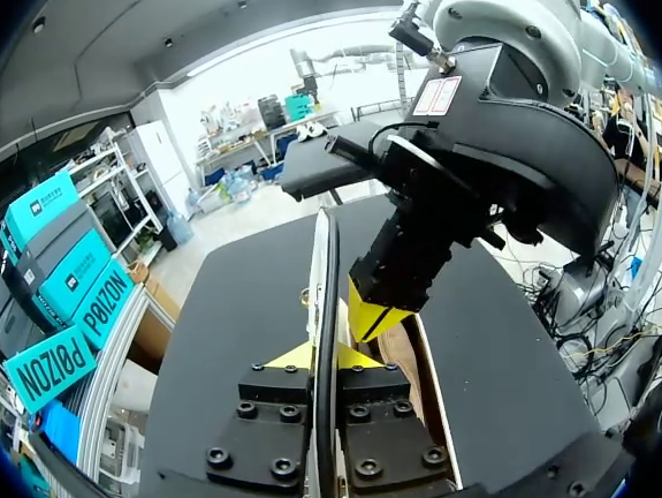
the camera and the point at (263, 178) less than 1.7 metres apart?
No.
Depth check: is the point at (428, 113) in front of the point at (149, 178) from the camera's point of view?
Yes.
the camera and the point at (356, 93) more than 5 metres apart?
No.
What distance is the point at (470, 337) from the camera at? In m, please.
0.29
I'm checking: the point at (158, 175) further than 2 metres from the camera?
Yes.
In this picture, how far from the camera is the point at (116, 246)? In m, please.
2.18
